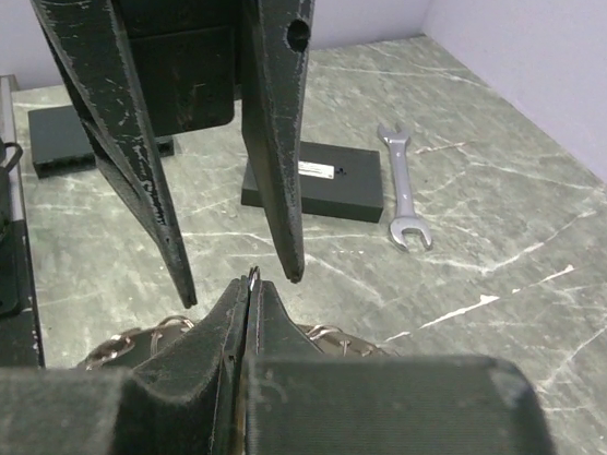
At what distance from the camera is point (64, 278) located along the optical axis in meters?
0.441

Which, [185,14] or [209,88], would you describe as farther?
[209,88]

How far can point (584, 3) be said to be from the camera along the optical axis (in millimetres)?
639

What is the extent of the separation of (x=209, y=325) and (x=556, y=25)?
29.48 inches

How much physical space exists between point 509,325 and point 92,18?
0.467 metres

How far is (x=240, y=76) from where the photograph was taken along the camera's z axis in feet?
0.559

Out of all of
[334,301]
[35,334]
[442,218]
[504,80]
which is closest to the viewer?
[35,334]

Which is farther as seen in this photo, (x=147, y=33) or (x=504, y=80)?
(x=504, y=80)

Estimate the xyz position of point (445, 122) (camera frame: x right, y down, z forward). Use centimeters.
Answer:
(20.5, -15.2, 70.2)

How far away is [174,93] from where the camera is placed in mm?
176

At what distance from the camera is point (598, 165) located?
0.668 metres

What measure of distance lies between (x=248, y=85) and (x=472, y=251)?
0.436 m

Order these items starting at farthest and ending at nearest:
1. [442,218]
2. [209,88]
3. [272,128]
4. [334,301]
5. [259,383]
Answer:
[442,218], [334,301], [209,88], [272,128], [259,383]

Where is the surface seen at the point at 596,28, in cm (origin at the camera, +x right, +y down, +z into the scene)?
(37.6, -25.6, 63.2)

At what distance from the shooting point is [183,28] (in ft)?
0.514

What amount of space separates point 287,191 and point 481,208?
48.7 centimetres

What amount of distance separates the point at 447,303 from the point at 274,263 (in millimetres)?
179

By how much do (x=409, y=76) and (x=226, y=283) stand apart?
0.496 metres

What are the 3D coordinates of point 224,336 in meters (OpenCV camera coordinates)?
(-0.016, 0.022, 0.095)

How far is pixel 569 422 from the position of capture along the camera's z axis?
0.422 m

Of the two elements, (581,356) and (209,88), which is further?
(581,356)

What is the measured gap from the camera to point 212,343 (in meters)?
0.091

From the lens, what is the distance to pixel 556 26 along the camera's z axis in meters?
0.679
